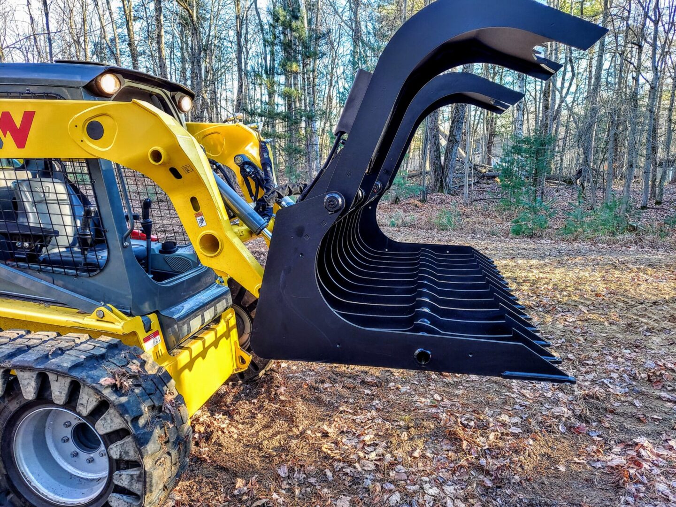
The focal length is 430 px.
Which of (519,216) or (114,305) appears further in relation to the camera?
(519,216)

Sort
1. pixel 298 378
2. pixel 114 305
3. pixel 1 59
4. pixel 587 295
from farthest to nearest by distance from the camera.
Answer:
pixel 1 59 → pixel 587 295 → pixel 298 378 → pixel 114 305

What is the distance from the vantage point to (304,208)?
209 cm

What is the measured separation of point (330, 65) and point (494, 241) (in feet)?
61.3

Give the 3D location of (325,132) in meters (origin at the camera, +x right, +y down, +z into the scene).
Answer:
(-0.71, -6.97, 24.73)

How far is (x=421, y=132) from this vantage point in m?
29.1

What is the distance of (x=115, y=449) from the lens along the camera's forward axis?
1.96 metres

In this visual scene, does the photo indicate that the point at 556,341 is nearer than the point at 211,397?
No

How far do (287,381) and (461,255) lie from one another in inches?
77.1

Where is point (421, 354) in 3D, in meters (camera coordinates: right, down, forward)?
(0.39, 0.47, 2.00)

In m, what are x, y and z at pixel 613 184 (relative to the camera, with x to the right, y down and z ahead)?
(13.98, -3.51, 21.81)

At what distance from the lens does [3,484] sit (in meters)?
2.20

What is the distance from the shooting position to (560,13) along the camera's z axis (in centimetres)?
167

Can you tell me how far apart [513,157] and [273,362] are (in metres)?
10.8

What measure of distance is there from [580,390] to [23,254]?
429cm

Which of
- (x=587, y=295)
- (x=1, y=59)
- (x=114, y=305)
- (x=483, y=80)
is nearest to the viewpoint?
(x=114, y=305)

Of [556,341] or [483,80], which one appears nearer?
[483,80]

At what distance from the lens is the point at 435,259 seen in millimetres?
3635

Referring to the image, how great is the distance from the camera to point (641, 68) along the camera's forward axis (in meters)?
12.0

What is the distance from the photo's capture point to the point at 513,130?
1912 centimetres

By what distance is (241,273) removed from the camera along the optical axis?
2318 millimetres

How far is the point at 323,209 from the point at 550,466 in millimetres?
2327

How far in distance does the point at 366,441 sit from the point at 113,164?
247cm
